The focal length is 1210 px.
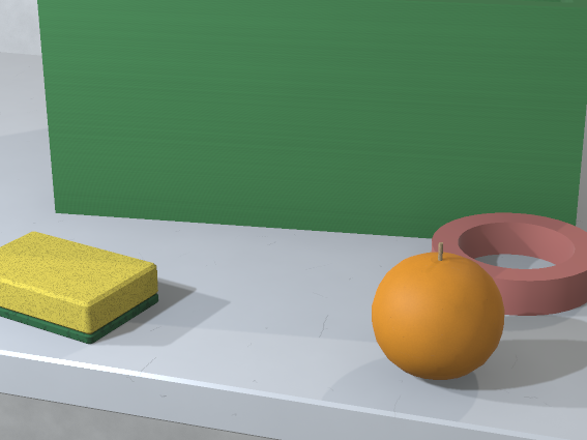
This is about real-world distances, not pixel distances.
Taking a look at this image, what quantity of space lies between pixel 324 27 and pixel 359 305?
0.632 ft

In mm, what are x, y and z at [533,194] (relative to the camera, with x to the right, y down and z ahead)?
(166, -18, 836)

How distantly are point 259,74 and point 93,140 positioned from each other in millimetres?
135

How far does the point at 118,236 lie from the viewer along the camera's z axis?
2.851 ft

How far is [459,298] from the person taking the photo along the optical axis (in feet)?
2.11

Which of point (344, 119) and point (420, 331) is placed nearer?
point (420, 331)

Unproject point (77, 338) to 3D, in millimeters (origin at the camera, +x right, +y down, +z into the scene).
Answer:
(-128, 70, 723)

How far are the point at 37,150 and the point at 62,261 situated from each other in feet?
0.97

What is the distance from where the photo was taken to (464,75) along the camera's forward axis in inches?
32.00

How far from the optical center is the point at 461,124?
826mm

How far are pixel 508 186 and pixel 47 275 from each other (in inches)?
12.53

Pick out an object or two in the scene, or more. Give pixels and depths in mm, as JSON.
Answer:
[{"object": "sponge", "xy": [60, 286], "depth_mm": 732}]

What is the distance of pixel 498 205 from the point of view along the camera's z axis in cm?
84.4

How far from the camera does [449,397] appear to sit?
0.66 m

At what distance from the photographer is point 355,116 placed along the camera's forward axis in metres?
0.84

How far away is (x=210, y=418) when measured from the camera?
0.69 meters
